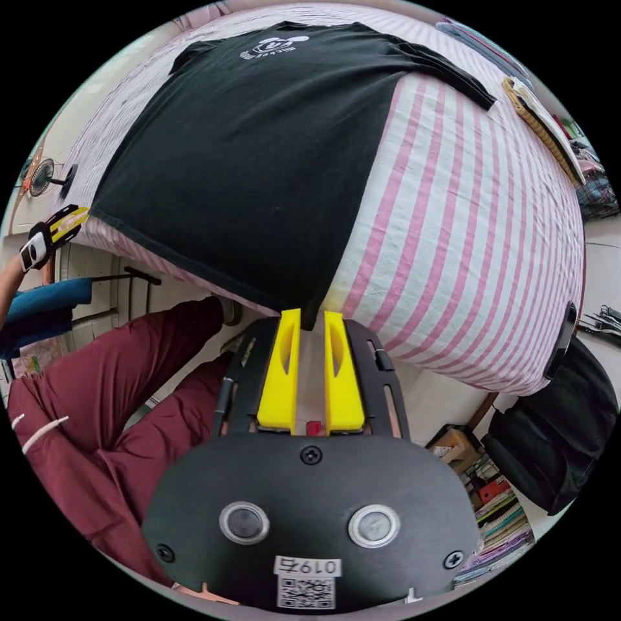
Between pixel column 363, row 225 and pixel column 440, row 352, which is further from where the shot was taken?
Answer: pixel column 440, row 352
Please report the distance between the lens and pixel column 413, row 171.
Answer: 6.7 in
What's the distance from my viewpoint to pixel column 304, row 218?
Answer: 7.1 in
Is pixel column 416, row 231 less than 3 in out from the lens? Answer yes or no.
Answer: no
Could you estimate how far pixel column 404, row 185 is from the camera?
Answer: 6.8 in
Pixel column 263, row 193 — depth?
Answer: 6.9 in
